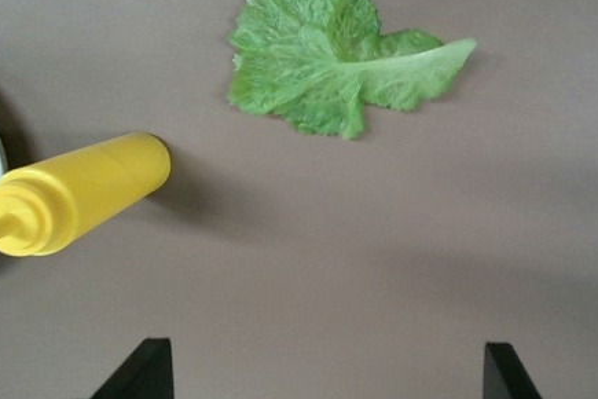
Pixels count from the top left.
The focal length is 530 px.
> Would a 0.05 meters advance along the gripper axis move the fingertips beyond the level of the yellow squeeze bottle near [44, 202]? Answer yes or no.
no
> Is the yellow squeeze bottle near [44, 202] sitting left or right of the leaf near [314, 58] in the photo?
left
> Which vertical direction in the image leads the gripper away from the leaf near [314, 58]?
down
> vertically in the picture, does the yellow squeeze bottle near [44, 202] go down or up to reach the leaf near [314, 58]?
up
